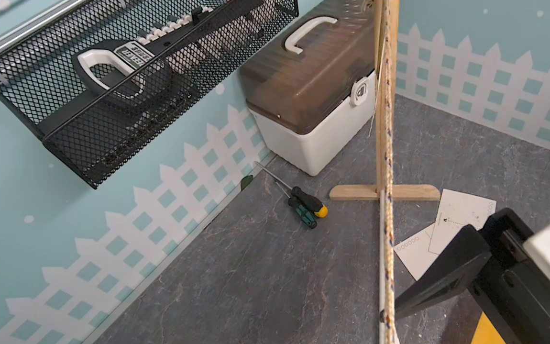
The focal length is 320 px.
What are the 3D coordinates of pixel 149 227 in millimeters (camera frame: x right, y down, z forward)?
(-248, 106, 673)

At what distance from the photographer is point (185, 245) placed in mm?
735

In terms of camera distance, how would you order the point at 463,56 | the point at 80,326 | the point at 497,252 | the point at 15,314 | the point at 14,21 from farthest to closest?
the point at 463,56, the point at 80,326, the point at 15,314, the point at 14,21, the point at 497,252

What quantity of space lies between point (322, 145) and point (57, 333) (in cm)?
59.6

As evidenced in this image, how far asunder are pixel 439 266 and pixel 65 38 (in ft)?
1.566

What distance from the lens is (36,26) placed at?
1.369ft

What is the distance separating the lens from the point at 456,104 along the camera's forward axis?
76.5cm

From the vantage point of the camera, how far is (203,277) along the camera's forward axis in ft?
2.125

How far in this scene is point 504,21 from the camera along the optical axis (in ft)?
1.906

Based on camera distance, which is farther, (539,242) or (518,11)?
(518,11)

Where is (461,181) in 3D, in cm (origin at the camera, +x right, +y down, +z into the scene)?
(38.7, 1.8, 62.2)

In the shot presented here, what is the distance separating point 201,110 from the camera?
2.181ft

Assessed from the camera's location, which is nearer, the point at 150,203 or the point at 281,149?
the point at 150,203

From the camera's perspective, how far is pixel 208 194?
0.751m

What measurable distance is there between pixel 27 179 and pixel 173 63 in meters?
0.277

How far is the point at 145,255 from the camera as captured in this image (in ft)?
2.258

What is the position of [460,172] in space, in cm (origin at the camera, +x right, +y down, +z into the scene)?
(39.2, 0.0, 63.7)

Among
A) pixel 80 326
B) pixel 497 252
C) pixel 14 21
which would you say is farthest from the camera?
pixel 80 326

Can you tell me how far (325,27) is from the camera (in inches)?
26.58

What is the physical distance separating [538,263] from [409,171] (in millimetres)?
589

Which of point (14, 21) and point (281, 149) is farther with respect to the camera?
point (281, 149)

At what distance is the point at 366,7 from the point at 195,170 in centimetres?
47.8

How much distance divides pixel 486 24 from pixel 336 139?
0.358 m
